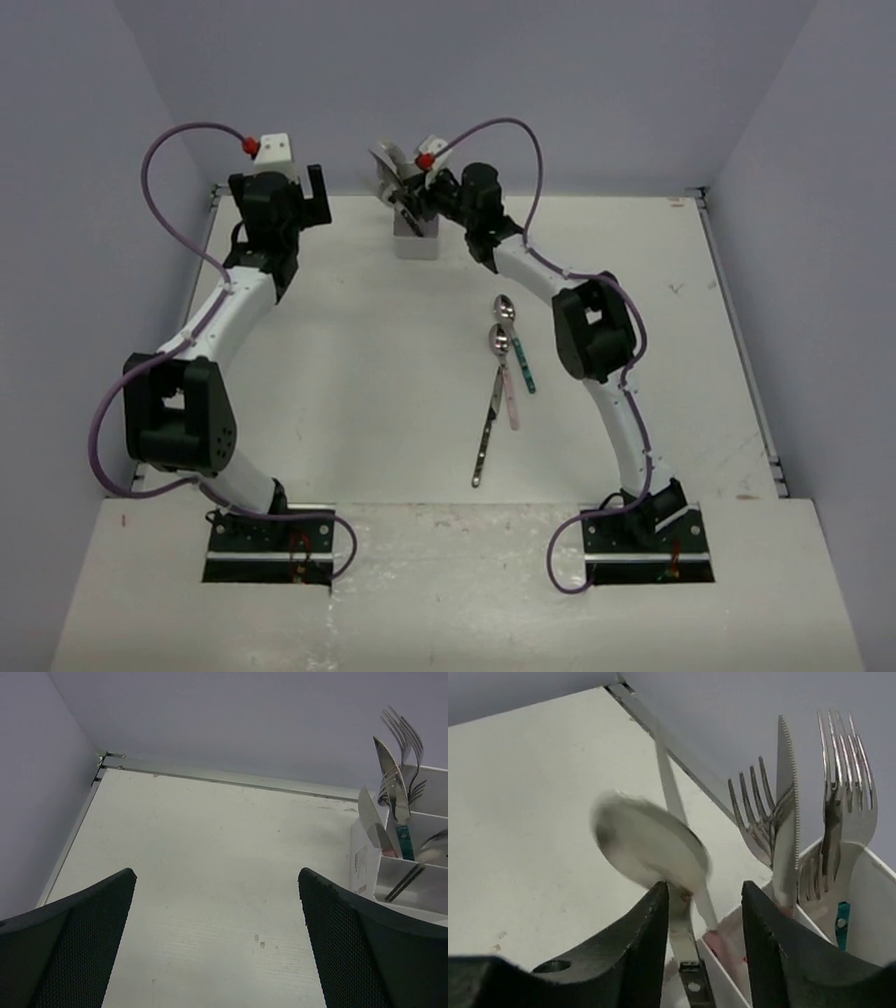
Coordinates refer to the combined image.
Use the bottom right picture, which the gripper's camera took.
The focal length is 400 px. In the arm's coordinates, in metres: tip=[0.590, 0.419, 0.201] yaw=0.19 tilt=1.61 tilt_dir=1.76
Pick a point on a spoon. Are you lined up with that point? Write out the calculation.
Spoon: at (652, 842)
Going straight down, the gripper lands at: (706, 880)
Gap right in the picture ~ -0.020 m
Gap up in the picture ~ 0.004 m
Picture right, in the arm's axes = (cos(yaw), sin(yaw)) = (cos(0.19), sin(0.19)) = (0.982, 0.189)
Picture up, in the arm's axes = (-sin(yaw), cos(yaw)) = (-0.189, 0.982)
Move = gap right * picture right + gap up * picture up = -0.020 * (0.982, 0.189) + 0.004 * (-0.189, 0.982) = (-0.020, 0.000) m
New position = tip + move = (0.590, 0.419) + (-0.020, 0.000) = (0.570, 0.419) m
Distance to move = sqrt((-0.020)**2 + 0.000**2) = 0.02000 m
Lined up (within 0.02 m)? 0.02000 >= 0.02, so no
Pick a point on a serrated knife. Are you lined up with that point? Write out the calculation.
Serrated knife: at (785, 808)
Going straight down, the gripper lands at: (706, 880)
Gap right in the picture ~ 0.046 m
Gap up in the picture ~ 0.069 m
Picture right, in the arm's axes = (cos(yaw), sin(yaw)) = (cos(0.19), sin(0.19)) = (0.982, 0.189)
Picture up, in the arm's axes = (-sin(yaw), cos(yaw)) = (-0.189, 0.982)
Move = gap right * picture right + gap up * picture up = 0.046 * (0.982, 0.189) + 0.069 * (-0.189, 0.982) = (0.032, 0.076) m
New position = tip + move = (0.590, 0.419) + (0.032, 0.076) = (0.622, 0.495) m
Distance to move = sqrt(0.032**2 + 0.076**2) = 0.082 m
Lined up (within 0.02 m)? 0.082 >= 0.02, so no
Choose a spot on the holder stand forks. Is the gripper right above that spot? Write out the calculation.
Holder stand forks: at (848, 787)
Going straight down, the gripper lands at: (706, 880)
Gap right in the picture ~ 0.080 m
Gap up in the picture ~ 0.077 m
Picture right, in the arm's axes = (cos(yaw), sin(yaw)) = (cos(0.19), sin(0.19)) = (0.982, 0.189)
Picture up, in the arm's axes = (-sin(yaw), cos(yaw)) = (-0.189, 0.982)
Move = gap right * picture right + gap up * picture up = 0.080 * (0.982, 0.189) + 0.077 * (-0.189, 0.982) = (0.064, 0.091) m
New position = tip + move = (0.590, 0.419) + (0.064, 0.091) = (0.654, 0.510) m
Distance to move = sqrt(0.064**2 + 0.091**2) = 0.111 m
Lined up (within 0.02 m)? 0.111 >= 0.02, so no
